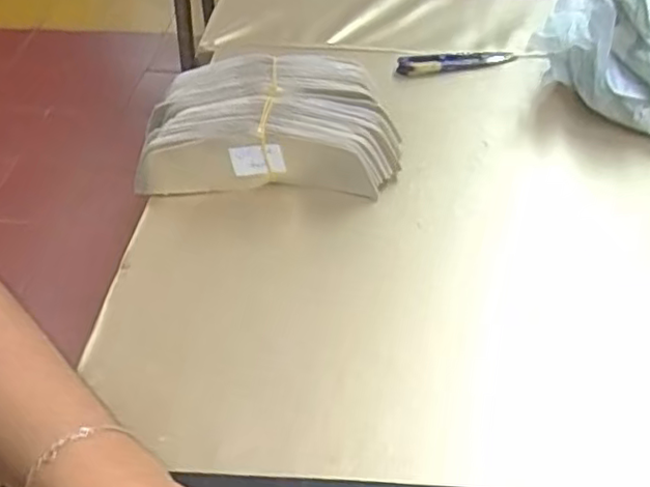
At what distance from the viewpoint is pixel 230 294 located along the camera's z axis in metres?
0.418

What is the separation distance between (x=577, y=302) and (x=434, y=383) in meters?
0.098

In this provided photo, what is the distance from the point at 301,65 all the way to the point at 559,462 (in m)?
0.316

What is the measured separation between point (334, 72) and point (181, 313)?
207 millimetres

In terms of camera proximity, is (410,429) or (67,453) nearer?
(67,453)

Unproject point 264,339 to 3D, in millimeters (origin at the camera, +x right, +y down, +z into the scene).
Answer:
(-35, 56, 391)

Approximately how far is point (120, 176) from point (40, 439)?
148.6 cm

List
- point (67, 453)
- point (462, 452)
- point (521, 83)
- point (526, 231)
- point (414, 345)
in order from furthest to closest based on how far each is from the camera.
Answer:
1. point (521, 83)
2. point (526, 231)
3. point (414, 345)
4. point (462, 452)
5. point (67, 453)

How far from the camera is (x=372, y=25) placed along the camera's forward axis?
2.036 feet

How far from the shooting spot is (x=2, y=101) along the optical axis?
5.787ft

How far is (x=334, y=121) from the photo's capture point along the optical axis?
443 millimetres

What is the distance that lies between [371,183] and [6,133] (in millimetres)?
1560

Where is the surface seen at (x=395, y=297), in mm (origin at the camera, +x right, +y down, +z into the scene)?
(43, 33, 404)

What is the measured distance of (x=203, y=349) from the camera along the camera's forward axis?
0.386m

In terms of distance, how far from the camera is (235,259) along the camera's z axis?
0.438 meters

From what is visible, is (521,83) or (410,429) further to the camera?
(521,83)

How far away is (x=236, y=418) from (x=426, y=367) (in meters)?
0.107

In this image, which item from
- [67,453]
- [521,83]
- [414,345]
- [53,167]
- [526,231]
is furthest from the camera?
[53,167]

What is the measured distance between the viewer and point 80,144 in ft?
5.584

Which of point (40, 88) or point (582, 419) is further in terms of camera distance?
point (40, 88)

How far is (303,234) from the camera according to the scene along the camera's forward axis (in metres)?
0.450

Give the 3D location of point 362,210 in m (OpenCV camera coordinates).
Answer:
(0.026, -0.023, 0.457)

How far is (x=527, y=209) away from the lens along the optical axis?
0.438m
